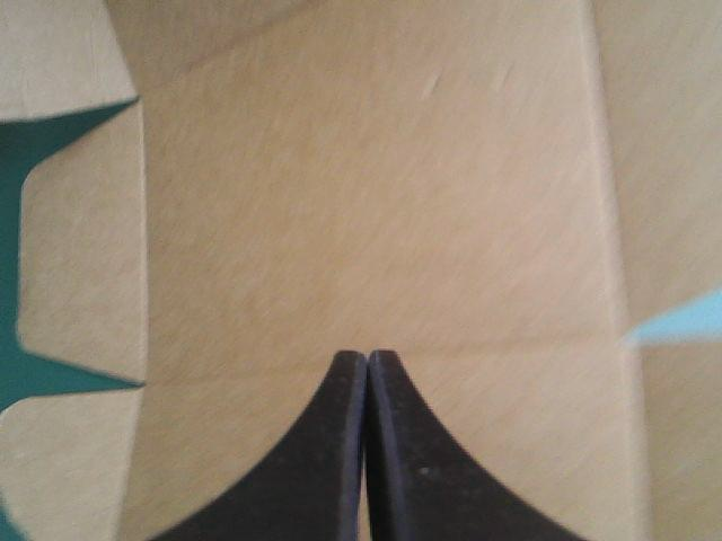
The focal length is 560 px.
* **pixel 437,494 distance to camera:** 6.9 centimetres
* **pixel 316,522 depth from viewpoint:** 6.1 centimetres
* **pixel 355,362 / pixel 437,494 distance:** 4.3 centimetres
* **straight-line distance pixel 385,357 to pixel 379,418:** 2.4 centimetres
* **camera depth of pixel 379,418:** 9.1 centimetres
* **estimated depth of pixel 297,521:** 6.2 centimetres
* **greater camera distance (pixel 342,454, pixel 355,362):** pixel 355,362
* **pixel 316,522–pixel 342,454 distance:** 1.8 centimetres
